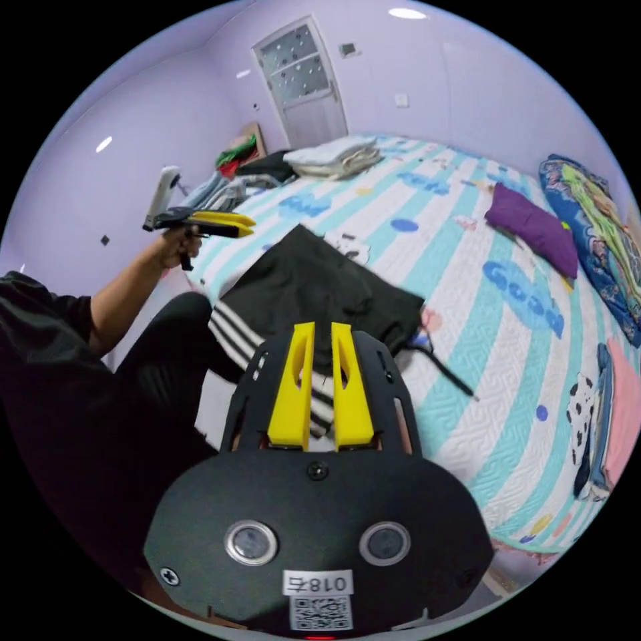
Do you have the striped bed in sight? Yes
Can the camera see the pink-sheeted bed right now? No
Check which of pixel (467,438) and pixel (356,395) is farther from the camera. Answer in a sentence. Of pixel (467,438) and pixel (356,395), the more distant from the viewpoint is pixel (467,438).
